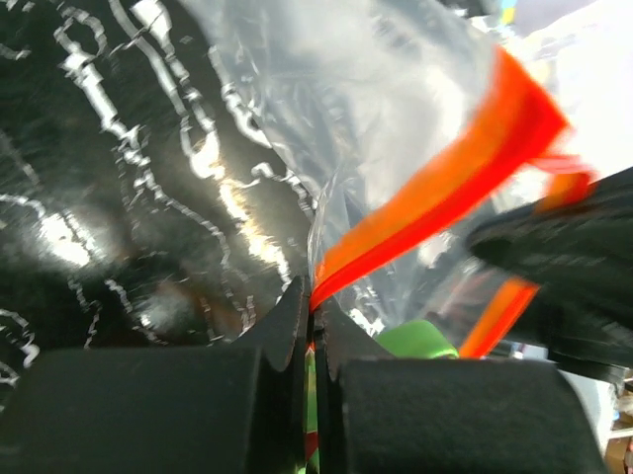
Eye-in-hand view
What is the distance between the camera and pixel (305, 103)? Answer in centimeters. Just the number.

25.9

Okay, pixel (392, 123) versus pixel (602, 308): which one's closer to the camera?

pixel (602, 308)

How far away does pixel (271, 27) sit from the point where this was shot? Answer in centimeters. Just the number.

24.2

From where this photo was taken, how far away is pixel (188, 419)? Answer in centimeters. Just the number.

3.1

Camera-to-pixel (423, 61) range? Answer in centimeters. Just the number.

33.9

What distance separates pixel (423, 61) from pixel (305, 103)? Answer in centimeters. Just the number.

14.6

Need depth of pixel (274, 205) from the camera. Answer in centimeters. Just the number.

24.5

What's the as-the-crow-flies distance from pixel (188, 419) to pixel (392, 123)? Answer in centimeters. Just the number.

31.4

